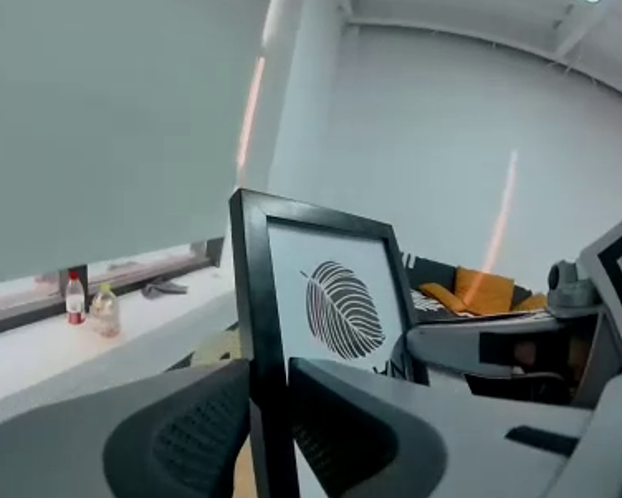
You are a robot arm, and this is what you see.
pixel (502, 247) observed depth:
236.7cm
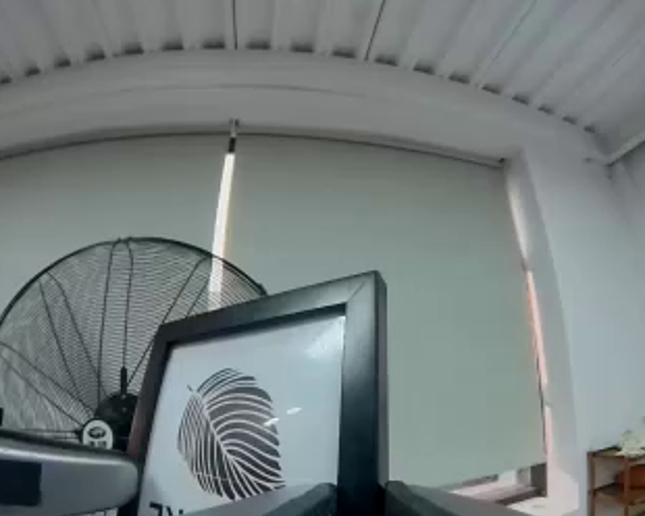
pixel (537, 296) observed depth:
181.8cm
